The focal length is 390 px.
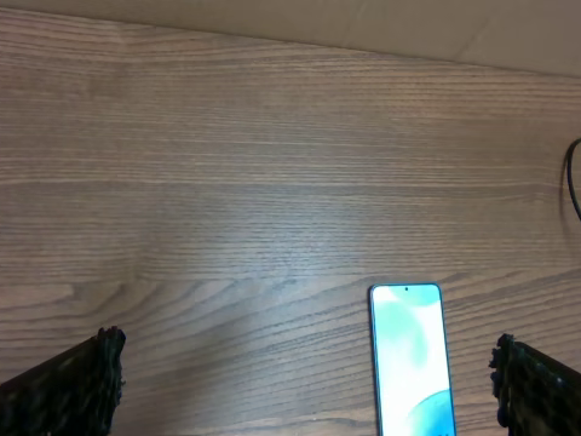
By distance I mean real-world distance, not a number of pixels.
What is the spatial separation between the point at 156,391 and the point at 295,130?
0.272 metres

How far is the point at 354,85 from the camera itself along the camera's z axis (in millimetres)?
433

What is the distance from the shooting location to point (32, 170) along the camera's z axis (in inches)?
13.72

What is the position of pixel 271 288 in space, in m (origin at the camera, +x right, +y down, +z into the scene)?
(-0.017, 0.065, 0.365)

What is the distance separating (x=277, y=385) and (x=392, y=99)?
322 mm

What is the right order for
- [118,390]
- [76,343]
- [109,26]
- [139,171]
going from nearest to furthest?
[118,390], [76,343], [139,171], [109,26]

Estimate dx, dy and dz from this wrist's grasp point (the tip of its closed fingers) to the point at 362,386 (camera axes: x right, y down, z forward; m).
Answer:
(0.063, 0.122, 0.264)

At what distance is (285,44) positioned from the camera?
428 millimetres

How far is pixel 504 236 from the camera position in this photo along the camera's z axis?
1.399 ft

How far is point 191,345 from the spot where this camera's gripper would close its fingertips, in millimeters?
271

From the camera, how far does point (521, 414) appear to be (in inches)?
3.27

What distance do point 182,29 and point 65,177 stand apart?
7.37 inches

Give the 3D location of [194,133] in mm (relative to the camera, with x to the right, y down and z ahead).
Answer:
(-92, -81, 384)

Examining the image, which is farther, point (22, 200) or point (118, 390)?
point (22, 200)

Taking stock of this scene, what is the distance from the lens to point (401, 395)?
0.357 metres

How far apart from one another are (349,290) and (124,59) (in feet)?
1.021

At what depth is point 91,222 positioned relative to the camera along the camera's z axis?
1.142 feet

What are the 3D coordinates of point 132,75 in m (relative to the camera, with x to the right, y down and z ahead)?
(-0.151, -0.137, 0.386)

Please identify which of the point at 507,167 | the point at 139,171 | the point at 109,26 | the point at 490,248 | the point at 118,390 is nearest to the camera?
the point at 118,390

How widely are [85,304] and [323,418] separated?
226 millimetres

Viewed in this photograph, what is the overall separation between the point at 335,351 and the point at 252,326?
3.19 inches

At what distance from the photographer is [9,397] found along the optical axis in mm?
66

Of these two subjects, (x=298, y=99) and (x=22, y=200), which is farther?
(x=298, y=99)

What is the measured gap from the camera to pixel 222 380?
33.8 centimetres

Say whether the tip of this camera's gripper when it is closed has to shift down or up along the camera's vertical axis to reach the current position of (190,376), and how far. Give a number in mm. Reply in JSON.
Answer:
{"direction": "down", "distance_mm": 99}

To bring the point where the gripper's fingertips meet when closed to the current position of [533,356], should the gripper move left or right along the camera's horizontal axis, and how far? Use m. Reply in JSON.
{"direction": "right", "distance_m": 0.047}

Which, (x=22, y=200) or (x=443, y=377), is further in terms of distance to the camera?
(x=443, y=377)
